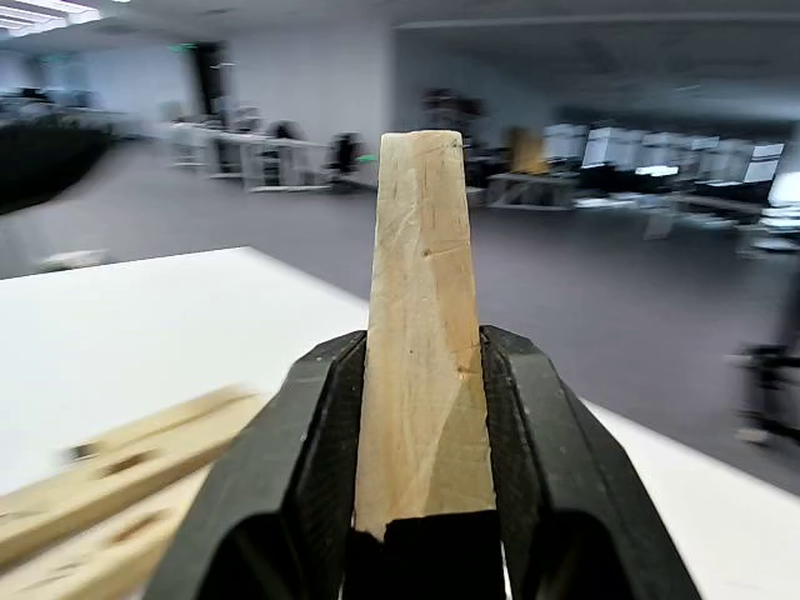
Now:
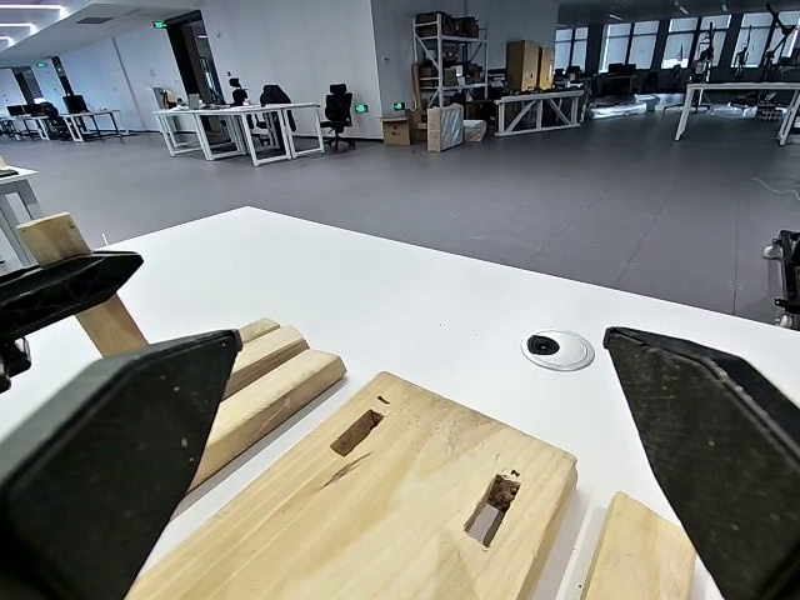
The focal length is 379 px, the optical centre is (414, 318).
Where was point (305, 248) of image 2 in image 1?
[288, 304]
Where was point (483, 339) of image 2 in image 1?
hidden
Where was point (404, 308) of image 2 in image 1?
hidden
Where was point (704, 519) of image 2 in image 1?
on the gripper
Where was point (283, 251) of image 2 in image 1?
[264, 304]
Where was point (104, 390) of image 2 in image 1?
on the gripper
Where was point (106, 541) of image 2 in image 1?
on the gripper
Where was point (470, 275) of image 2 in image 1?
hidden
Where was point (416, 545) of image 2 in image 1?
out of view
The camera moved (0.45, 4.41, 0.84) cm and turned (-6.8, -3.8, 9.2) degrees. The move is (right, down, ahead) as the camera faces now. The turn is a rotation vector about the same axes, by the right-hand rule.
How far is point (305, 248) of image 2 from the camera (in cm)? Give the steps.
Match in image 1: (288, 304)
Lens distortion: small
Corrected for the turn = (288, 304) rotated by (6.8, 3.8, -9.2) degrees = (310, 278)
Disparity in y = 278 - 248 = 30 px
Pixels from centre = 278 - 318 = -40 px
Depth = (focal length × move down - pixels from centre × move ahead) / disparity = (379 × 4.41 - (-40) × 0.84) / 30 = (1671.39 - (-33.6)) / 30 = 1704.99 / 30 = 56.8 cm
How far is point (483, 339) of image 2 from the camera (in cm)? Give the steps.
Match in image 1: hidden, so can't triangulate
Estimated depth ≈ 33.9 cm
